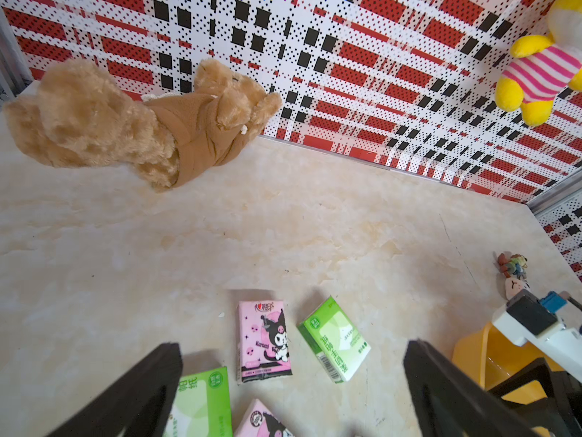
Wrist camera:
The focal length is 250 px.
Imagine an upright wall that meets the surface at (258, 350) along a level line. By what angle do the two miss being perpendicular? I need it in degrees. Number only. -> 1
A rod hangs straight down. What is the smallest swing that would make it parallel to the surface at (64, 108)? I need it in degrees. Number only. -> 34
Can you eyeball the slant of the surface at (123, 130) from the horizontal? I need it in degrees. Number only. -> 79
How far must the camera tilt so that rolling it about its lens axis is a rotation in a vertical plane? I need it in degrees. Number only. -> 50
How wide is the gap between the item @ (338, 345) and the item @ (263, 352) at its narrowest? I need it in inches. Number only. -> 0.7
